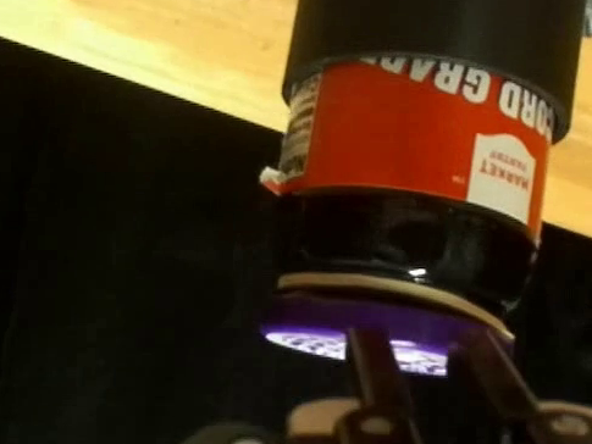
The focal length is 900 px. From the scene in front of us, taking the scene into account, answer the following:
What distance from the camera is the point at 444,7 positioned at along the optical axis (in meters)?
0.216

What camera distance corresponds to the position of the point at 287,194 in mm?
225

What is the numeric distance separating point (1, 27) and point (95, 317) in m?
0.350

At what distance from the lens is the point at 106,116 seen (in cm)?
76.6

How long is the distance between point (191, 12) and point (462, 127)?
191 mm

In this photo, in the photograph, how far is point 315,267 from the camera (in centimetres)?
21.3

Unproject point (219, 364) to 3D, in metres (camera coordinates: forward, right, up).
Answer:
(0.759, -0.066, -0.122)

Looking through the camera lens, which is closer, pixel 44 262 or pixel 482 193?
pixel 482 193

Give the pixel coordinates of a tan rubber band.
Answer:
(375, 283)

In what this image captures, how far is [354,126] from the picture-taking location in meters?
0.215

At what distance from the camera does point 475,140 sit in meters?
0.212

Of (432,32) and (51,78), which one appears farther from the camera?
(51,78)

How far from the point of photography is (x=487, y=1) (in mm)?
218

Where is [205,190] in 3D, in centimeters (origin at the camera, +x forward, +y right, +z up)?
(78.4, -8.0, 2.7)

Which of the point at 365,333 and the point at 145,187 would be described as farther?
the point at 145,187

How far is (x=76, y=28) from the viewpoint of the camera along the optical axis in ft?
1.343

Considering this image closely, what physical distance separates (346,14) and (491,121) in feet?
0.146

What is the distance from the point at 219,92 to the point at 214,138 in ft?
1.092
